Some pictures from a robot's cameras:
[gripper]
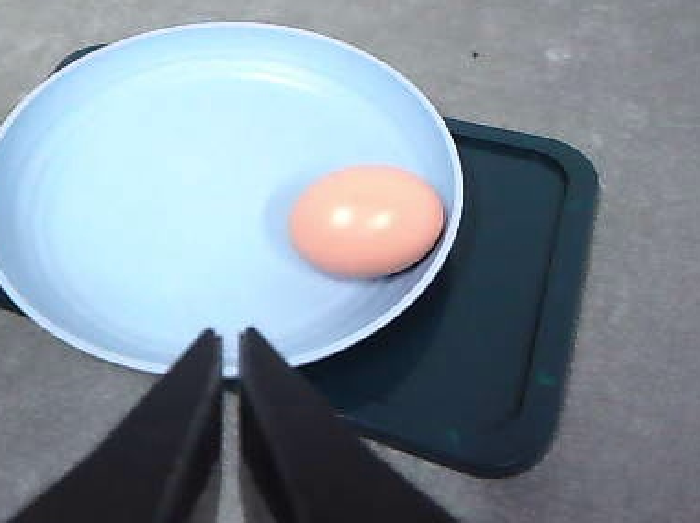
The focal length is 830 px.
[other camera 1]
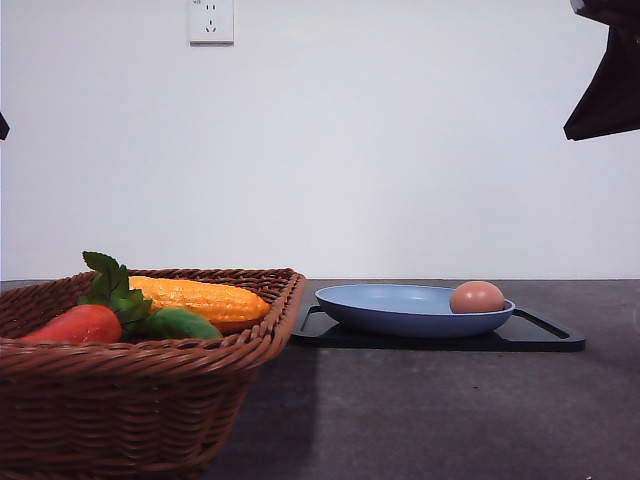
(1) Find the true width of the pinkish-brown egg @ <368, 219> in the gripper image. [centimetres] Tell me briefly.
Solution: I'd say 5.7 centimetres.
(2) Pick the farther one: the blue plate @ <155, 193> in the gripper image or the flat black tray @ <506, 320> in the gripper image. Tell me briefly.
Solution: That's the blue plate.
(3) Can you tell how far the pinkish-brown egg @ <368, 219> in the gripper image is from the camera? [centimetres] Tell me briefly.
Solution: 30.2 centimetres.
